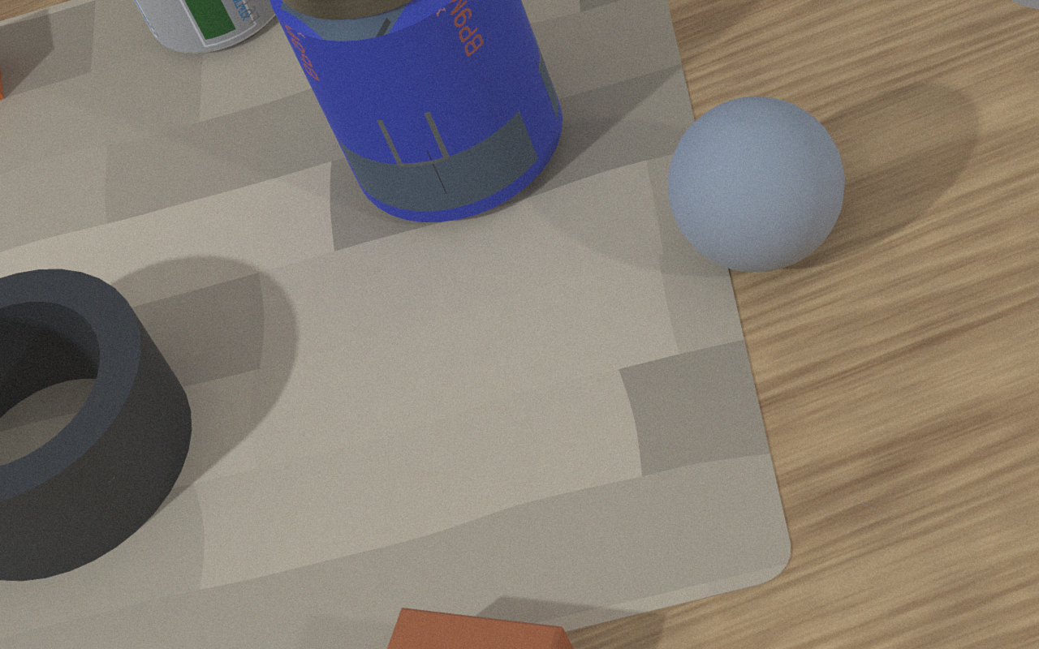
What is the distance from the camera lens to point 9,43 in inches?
39.31

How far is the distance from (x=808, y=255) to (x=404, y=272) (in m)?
0.161

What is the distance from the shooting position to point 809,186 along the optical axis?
0.750 metres

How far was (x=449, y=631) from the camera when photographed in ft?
2.287

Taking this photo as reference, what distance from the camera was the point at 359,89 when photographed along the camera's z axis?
0.792 m

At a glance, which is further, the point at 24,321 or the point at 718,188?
the point at 24,321

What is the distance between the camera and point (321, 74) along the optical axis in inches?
31.38

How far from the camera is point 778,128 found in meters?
0.752

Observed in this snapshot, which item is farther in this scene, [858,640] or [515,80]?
[515,80]

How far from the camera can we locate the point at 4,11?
101.6 centimetres

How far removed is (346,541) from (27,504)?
0.111 m

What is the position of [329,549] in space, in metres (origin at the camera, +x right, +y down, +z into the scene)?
(-0.066, 0.079, 0.768)

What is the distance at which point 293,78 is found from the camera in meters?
0.930

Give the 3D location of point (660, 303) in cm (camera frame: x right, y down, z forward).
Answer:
(5.1, -0.7, 79.6)

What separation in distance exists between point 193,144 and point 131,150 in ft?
0.094

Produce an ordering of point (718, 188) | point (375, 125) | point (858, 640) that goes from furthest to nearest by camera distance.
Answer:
1. point (375, 125)
2. point (718, 188)
3. point (858, 640)

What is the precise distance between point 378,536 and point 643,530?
95 mm

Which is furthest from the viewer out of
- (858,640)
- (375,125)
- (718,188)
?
(375,125)

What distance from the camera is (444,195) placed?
832 mm

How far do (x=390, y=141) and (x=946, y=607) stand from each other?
26.9 cm

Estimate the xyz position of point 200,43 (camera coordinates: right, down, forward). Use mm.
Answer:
(-137, -121, 945)

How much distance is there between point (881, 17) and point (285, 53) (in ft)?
0.837
